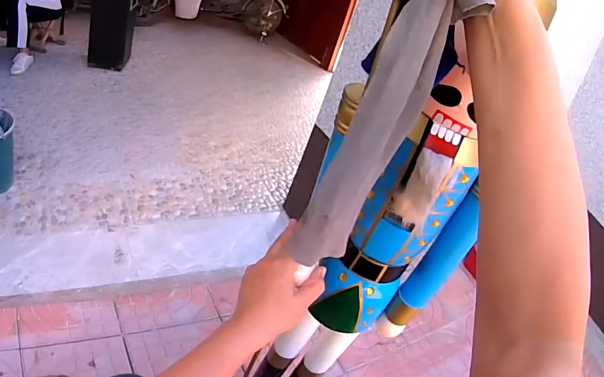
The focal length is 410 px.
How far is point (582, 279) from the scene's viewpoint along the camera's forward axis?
0.221 metres

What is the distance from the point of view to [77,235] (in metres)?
1.183

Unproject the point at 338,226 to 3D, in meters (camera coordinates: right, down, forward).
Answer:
(0.032, 0.034, 0.359)

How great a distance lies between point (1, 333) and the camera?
2.643 ft

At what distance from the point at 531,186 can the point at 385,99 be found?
0.115 m

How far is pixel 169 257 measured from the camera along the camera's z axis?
125.5cm

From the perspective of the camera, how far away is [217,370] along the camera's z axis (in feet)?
1.190

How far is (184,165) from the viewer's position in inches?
66.28

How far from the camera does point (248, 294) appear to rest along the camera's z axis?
422 millimetres

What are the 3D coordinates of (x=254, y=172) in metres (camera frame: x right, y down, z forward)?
(-0.211, -0.071, 1.801)

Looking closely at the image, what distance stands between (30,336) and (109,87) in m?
1.561

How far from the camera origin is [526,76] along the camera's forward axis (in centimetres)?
22.5

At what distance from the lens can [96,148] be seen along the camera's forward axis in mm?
1580

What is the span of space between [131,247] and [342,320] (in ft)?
3.038

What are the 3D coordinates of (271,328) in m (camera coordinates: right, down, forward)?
(-0.029, 0.144, 0.400)
